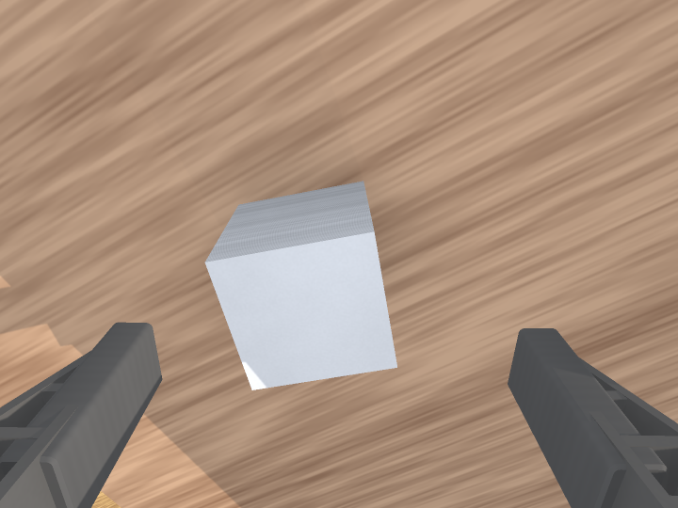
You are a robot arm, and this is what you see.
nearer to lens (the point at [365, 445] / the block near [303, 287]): the block near [303, 287]
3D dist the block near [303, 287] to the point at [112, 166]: 79 mm
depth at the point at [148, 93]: 131 mm
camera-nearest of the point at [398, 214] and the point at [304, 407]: the point at [398, 214]
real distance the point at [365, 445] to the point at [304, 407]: 36 mm
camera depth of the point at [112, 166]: 141 mm
